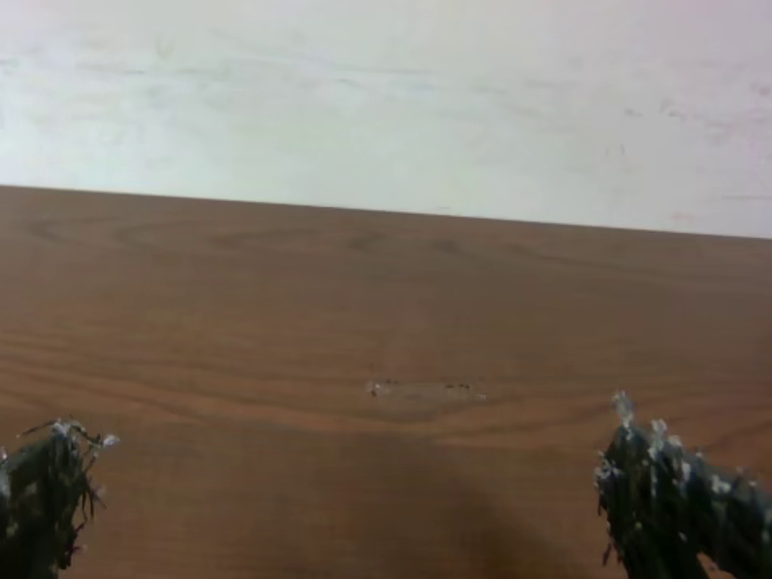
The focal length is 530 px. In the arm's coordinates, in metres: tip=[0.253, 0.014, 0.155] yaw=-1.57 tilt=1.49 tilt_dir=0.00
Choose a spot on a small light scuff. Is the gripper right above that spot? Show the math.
Small light scuff: pixel (423, 390)
Going straight down, the gripper lands: below the picture
Error right in the picture ≈ 0.068 m
Error up in the picture ≈ 0.214 m
Picture right, in the arm's axes = (cos(yaw), sin(yaw)) = (cos(-1.57), sin(-1.57)) = (0.001, -1.000)
Picture up, in the arm's axes = (-sin(yaw), cos(yaw)) = (1.000, 0.001)
Move = error right × picture right + error up × picture up = 0.068 × (0.001, -1.000) + 0.214 × (1.000, 0.001) = (0.214, -0.068) m
Goal = tip + move = (0.253, 0.014) + (0.214, -0.068) = (0.467, -0.054) m
Distance to move = √(0.214² + (-0.068)²) = 0.225 m
Lined up (within 0.02 m)? 0.225 ≥ 0.02, so no
